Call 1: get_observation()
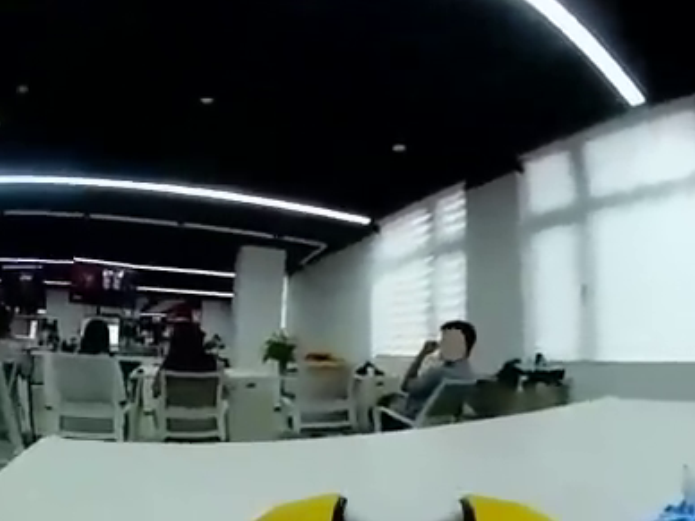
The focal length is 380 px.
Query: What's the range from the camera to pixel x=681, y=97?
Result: 168 cm.
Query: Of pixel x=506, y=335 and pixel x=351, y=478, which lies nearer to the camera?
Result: Pixel x=351, y=478.
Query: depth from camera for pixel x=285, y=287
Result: 583 cm.
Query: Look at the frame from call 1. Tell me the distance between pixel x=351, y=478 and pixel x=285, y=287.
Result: 532 cm.
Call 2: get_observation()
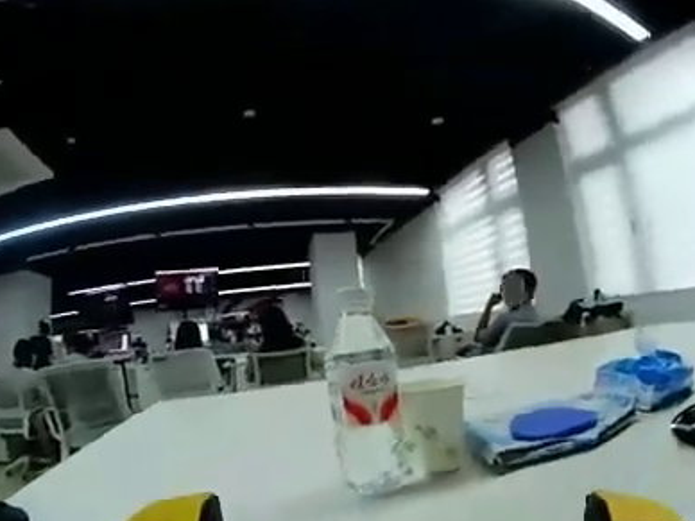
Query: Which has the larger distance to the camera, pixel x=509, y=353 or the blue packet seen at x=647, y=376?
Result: Pixel x=509, y=353.
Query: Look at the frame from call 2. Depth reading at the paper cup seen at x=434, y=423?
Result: 30 cm.
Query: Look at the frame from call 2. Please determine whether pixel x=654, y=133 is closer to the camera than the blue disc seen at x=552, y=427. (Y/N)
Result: N.
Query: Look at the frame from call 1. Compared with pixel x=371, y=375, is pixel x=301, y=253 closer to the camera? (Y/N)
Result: N.
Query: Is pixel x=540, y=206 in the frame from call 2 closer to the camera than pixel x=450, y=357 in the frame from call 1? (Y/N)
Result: N.
